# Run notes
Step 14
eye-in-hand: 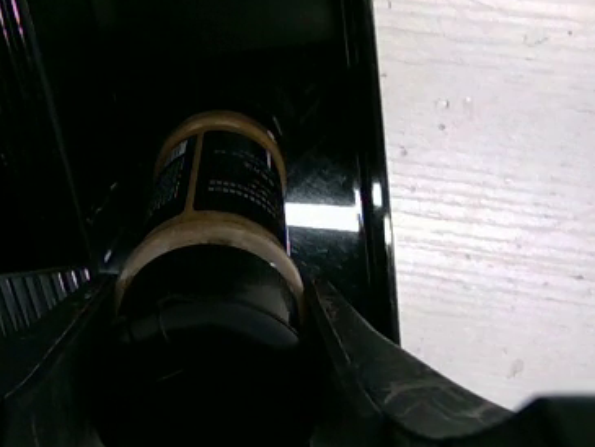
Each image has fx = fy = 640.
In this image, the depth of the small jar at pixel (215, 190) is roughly 5.7 inches.
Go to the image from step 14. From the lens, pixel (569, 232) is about 8.8 inches away.
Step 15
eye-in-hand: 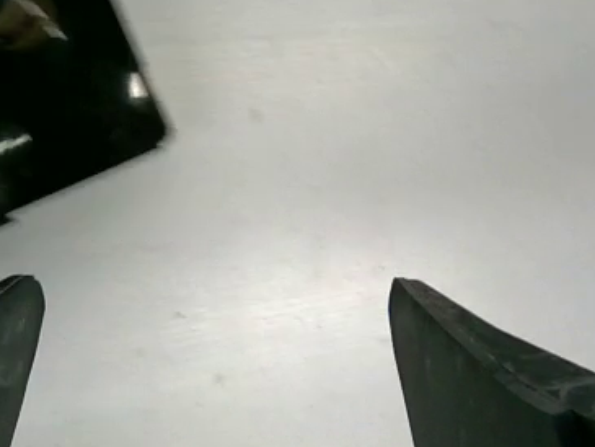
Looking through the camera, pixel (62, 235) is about 12.9 inches away.
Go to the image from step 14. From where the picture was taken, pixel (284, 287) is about 4.8 inches away.
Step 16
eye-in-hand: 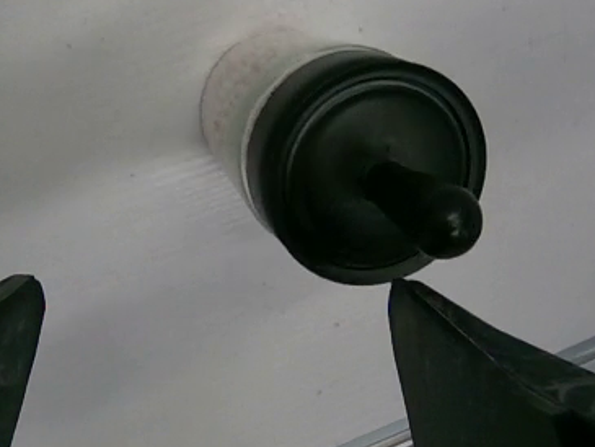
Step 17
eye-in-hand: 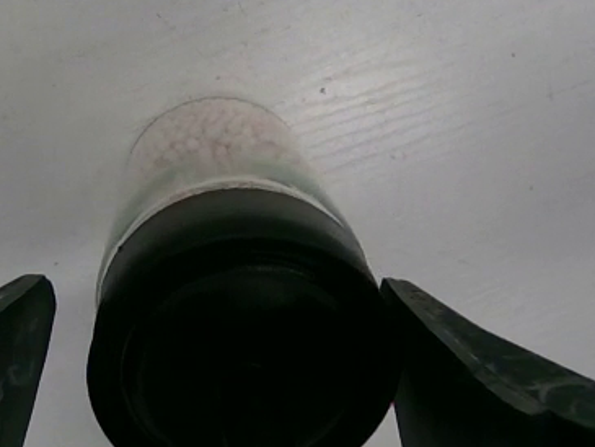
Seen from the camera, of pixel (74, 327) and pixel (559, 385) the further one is pixel (74, 327).
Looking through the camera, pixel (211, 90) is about 8.2 inches away.
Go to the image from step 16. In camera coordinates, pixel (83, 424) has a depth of 11.5 inches.
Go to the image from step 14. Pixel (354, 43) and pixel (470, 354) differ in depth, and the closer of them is pixel (354, 43).
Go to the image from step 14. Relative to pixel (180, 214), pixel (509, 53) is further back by 2.5 inches.
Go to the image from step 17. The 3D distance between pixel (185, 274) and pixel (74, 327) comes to 5.5 inches.
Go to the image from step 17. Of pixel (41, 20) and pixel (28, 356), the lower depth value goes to pixel (28, 356).
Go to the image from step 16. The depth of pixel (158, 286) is 11.0 inches.
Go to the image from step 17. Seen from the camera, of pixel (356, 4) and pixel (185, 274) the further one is pixel (356, 4).
